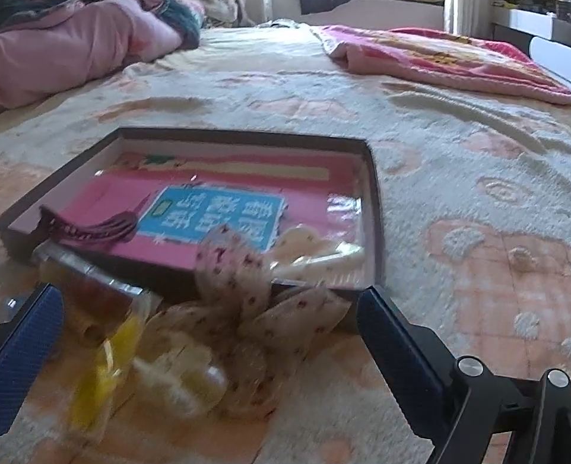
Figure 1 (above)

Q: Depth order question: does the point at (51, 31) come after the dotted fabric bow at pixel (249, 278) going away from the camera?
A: Yes.
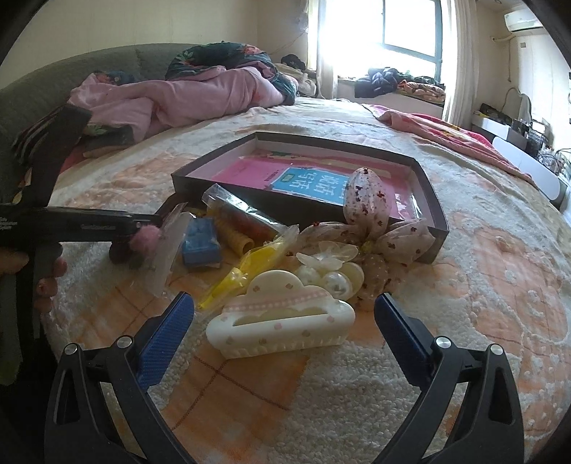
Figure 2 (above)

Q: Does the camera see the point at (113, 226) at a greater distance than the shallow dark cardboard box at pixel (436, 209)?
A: No.
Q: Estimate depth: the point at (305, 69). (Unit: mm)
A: 2181 mm.
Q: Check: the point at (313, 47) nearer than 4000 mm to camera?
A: Yes.
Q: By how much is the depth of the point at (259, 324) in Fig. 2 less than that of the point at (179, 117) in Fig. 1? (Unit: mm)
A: 449 mm.
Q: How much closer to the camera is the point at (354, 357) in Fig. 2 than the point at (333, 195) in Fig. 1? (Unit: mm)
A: 249 mm.
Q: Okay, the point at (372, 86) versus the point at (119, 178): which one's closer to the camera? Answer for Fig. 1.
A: The point at (119, 178).
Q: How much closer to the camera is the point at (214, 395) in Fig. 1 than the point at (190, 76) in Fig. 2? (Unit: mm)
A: 509 mm.
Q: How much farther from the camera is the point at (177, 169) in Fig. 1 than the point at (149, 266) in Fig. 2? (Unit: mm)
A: 239 mm.
